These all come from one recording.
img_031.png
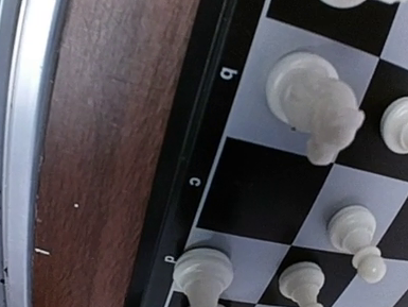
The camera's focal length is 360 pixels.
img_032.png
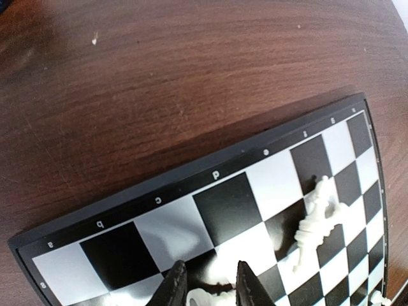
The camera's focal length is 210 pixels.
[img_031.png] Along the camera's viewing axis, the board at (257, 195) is ten centimetres out.
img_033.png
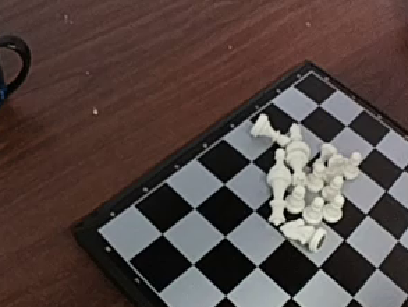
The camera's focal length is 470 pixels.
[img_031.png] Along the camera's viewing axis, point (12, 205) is twelve centimetres out.
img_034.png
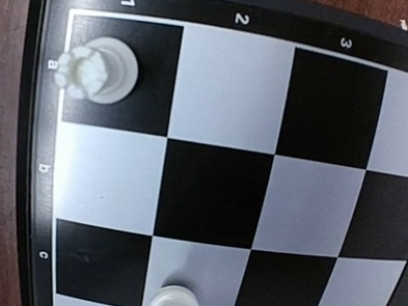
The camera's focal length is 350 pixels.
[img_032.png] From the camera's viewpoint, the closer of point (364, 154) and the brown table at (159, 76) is the brown table at (159, 76).
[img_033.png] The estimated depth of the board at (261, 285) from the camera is thirty-one centimetres.
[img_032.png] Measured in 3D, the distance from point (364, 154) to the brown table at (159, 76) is seventeen centimetres.
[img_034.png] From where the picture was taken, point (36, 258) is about eleven centimetres away.
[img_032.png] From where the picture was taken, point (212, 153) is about eleven centimetres away.
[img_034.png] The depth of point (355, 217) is eleven centimetres.
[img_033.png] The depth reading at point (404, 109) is forty-five centimetres.
